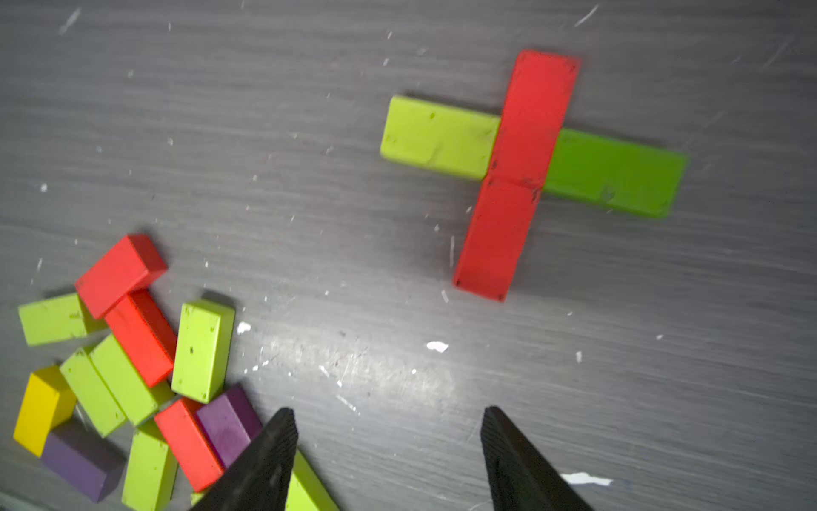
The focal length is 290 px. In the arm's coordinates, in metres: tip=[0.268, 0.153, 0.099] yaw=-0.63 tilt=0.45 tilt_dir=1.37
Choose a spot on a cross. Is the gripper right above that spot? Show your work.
Cross: at (530, 132)
Going straight down, the gripper lands at: (423, 335)
Offset right in the picture ≈ 0.056 m
Offset up in the picture ≈ 0.109 m
Picture right, in the arm's axes = (cos(yaw), sin(yaw)) = (cos(-0.63), sin(-0.63)) = (0.808, -0.589)
Picture up, in the arm's axes = (-sin(yaw), cos(yaw)) = (0.589, 0.808)
Move = offset right × picture right + offset up × picture up = 0.056 × (0.808, -0.589) + 0.109 × (0.589, 0.808) = (0.109, 0.055) m
New position = tip + move = (0.268, 0.153) + (0.109, 0.055) = (0.377, 0.208) m
Length of the move = √(0.109² + 0.055²) = 0.122 m
Lined up (within 0.02 m)? 0.122 ≥ 0.02, so no
